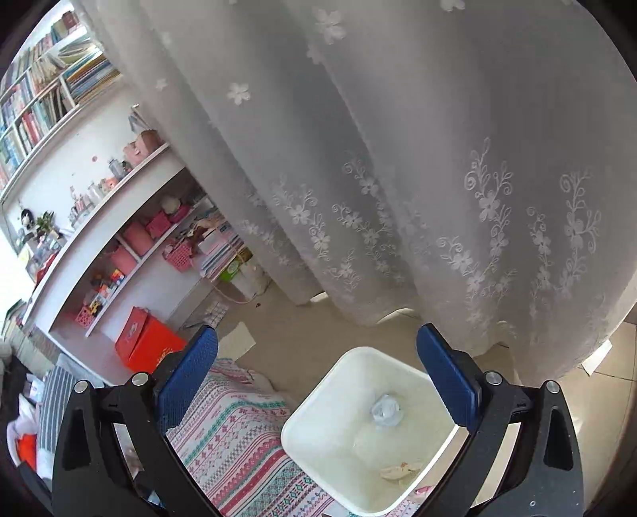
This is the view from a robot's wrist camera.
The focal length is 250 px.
[request] Estimate the real-world distance between the spot at pixel x=206, y=104 and the spot at pixel x=389, y=315. Reply in plain English.
[reply] The distance from the spot at pixel x=206, y=104 to the spot at pixel x=389, y=315 is 689 mm.
[request] If you measured from the camera, would the spot at pixel x=206, y=104 or the spot at pixel x=514, y=264 be closer? Reply in plain English.
[reply] Measured from the camera, the closer of the spot at pixel x=206, y=104 and the spot at pixel x=514, y=264 is the spot at pixel x=514, y=264.
[request] Give the depth of the spot at pixel x=152, y=384 relative to the camera. Reply in plain English.
[reply] The distance from the camera to the spot at pixel x=152, y=384 is 61 mm.
[request] Hey, which is nearer the camera, the spot at pixel x=389, y=315 or the spot at pixel x=464, y=246? Reply in plain English.
[reply] Of the spot at pixel x=389, y=315 and the spot at pixel x=464, y=246, the one in front from the camera's view is the spot at pixel x=464, y=246.
[request] What's the distance from my viewpoint to the spot at pixel x=394, y=368? Reply in plain English.
[reply] The depth of the spot at pixel x=394, y=368 is 349 mm.
